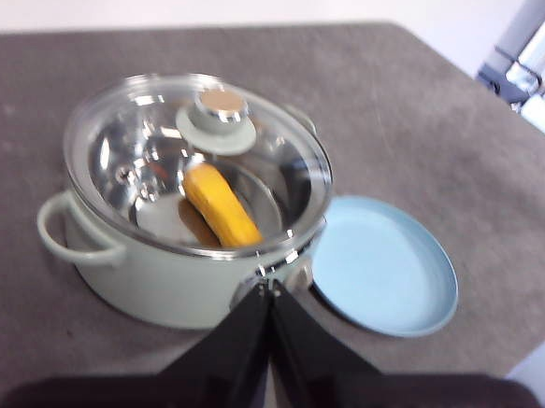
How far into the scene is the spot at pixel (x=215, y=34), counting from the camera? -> roughly 85.3 centimeters
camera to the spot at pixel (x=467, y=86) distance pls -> roughly 99.2 centimeters
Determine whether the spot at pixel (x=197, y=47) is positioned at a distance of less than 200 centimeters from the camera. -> yes
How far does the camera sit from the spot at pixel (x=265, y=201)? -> roughly 49.7 centimeters
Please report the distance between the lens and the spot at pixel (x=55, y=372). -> roughly 36.0 centimeters
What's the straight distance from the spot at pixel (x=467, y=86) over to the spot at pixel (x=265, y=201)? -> roughly 72.6 centimeters
